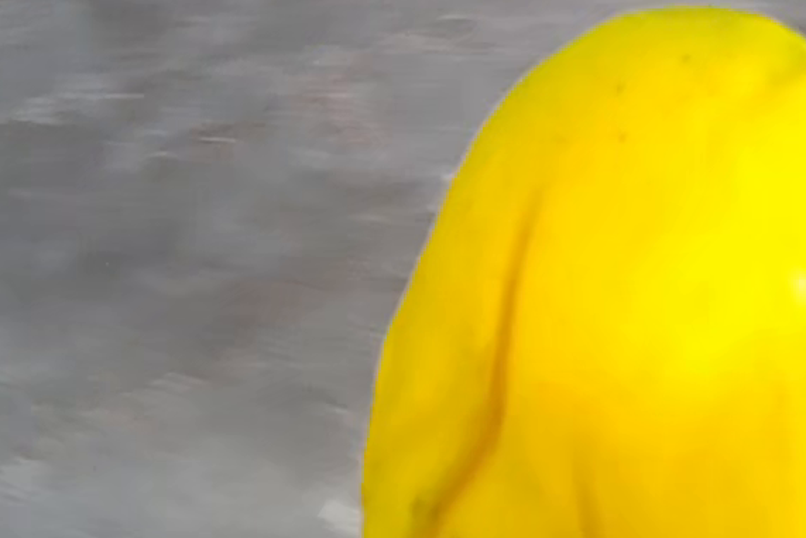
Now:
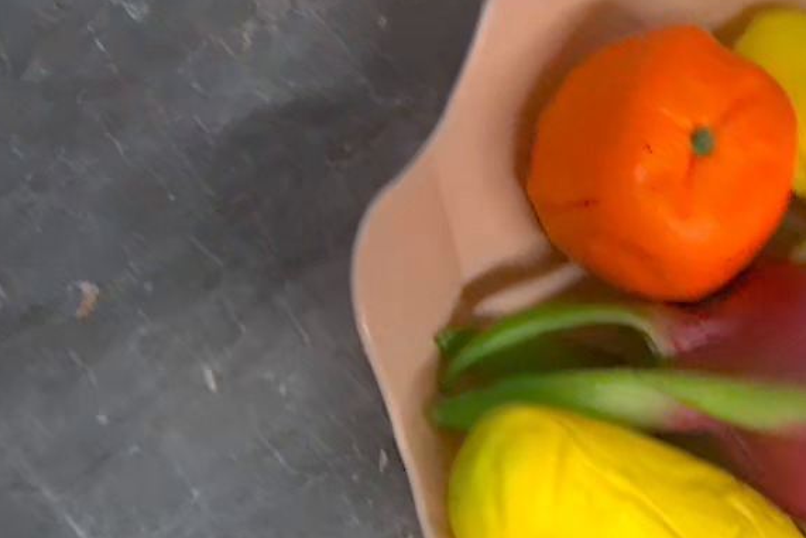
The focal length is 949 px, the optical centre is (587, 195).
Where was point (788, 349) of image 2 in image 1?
out of view
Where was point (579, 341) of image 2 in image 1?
out of view
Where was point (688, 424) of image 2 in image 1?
out of view
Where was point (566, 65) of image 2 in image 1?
out of view
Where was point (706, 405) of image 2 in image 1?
out of view
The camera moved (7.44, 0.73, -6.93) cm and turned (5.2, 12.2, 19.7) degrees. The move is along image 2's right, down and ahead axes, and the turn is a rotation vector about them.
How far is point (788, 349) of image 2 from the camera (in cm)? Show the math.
In image 1: out of view, so can't triangulate
Depth ≈ 25.1 cm
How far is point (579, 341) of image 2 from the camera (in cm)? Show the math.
In image 1: out of view, so can't triangulate
Depth ≈ 25.7 cm
